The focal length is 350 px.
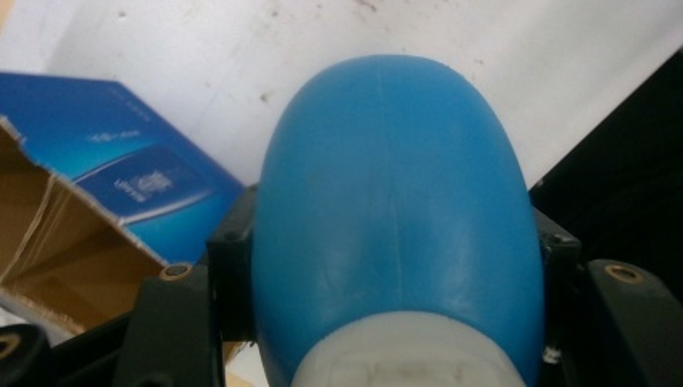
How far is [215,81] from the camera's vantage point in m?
0.340

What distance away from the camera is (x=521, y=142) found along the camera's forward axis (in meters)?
0.331

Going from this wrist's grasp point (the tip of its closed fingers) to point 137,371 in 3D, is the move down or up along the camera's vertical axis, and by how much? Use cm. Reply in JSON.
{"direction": "down", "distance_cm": 1.8}

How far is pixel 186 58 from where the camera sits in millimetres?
337

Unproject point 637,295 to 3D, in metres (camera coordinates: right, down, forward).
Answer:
(0.056, 0.019, 0.065)

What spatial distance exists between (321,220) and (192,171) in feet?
0.917

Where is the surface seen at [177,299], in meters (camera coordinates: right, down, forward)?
(-0.030, 0.019, 0.064)

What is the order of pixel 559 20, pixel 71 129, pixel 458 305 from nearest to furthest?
1. pixel 458 305
2. pixel 71 129
3. pixel 559 20

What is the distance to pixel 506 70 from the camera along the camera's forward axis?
0.315 meters

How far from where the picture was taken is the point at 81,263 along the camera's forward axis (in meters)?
0.280

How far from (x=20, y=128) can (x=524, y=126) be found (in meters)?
0.387

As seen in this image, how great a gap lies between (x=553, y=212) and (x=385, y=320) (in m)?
0.461

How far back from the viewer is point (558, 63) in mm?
309

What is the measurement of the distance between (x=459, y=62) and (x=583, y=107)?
121 millimetres

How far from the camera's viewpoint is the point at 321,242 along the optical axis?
6.9cm

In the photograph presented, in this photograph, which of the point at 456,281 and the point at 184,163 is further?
the point at 184,163

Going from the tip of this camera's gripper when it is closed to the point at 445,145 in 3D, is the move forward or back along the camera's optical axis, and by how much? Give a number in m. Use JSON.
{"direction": "back", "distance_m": 0.038}

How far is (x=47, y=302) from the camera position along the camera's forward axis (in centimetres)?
24.3

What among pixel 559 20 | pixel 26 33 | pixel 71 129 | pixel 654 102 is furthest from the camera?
pixel 654 102

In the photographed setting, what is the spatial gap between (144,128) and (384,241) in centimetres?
31.5

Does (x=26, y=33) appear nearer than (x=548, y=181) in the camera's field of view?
Yes

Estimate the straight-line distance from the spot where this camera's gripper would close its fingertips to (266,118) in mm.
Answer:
260

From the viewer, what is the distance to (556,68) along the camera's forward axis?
1.018 feet

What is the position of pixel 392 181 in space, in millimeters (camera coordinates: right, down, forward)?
(10, -3, 71)

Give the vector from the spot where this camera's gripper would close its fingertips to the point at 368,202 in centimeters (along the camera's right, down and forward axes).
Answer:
(-0.4, -0.6, -4.3)

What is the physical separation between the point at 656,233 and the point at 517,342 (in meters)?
0.459
